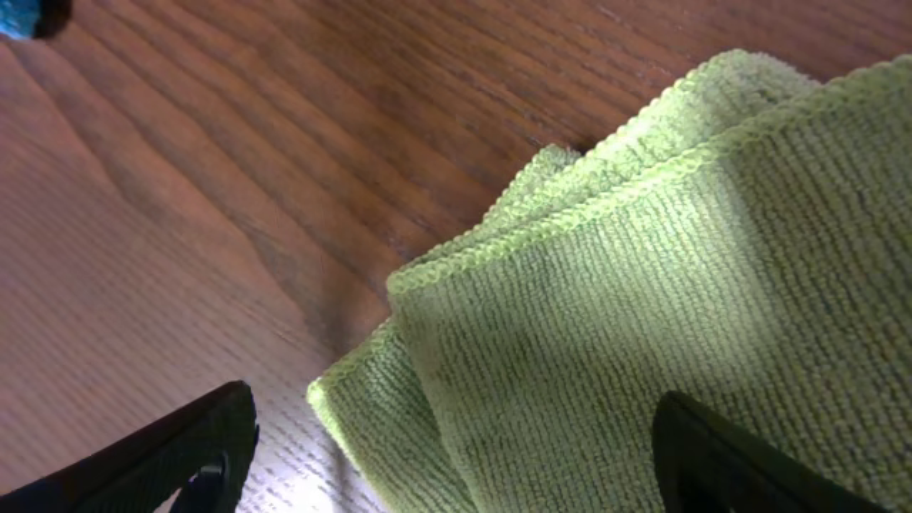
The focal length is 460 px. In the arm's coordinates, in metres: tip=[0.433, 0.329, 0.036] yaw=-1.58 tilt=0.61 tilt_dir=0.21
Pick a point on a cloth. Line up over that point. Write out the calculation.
Cloth: at (681, 262)
Where the gripper would land: (458, 413)
Error right in the picture ≈ 0.050 m
Error up in the picture ≈ 0.034 m
Picture right, in the arm's axes = (cos(yaw), sin(yaw)) = (cos(-1.58), sin(-1.58)) = (-0.009, -1.000)
Picture up, in the arm's axes = (-sin(yaw), cos(yaw)) = (1.000, -0.009)
Move = error right × picture right + error up × picture up = 0.050 × (-0.009, -1.000) + 0.034 × (1.000, -0.009) = (0.034, -0.050) m
New position = tip + move = (0.433, 0.329) + (0.034, -0.050) = (0.467, 0.279) m
Distance to move = √(0.034² + (-0.050)²) = 0.060 m
Lined up already (within 0.02 m)? 0.060 ≥ 0.02, so no
